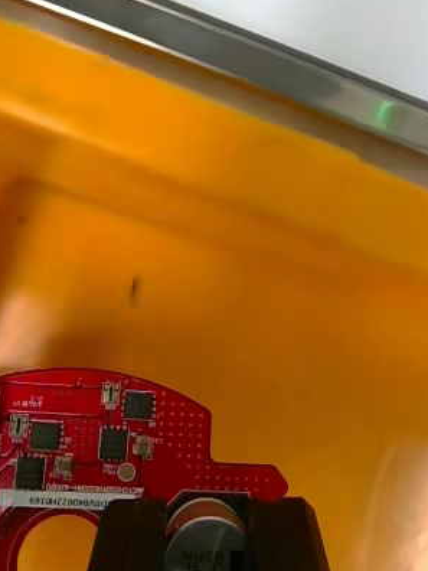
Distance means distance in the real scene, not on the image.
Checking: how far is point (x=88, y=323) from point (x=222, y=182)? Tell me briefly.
I get 7.8 centimeters.
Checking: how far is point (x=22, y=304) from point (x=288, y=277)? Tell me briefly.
I get 7.8 centimeters.
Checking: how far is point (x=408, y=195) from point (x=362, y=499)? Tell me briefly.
I get 10.7 centimeters.
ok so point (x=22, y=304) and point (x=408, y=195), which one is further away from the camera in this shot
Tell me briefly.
Point (x=22, y=304) is farther.
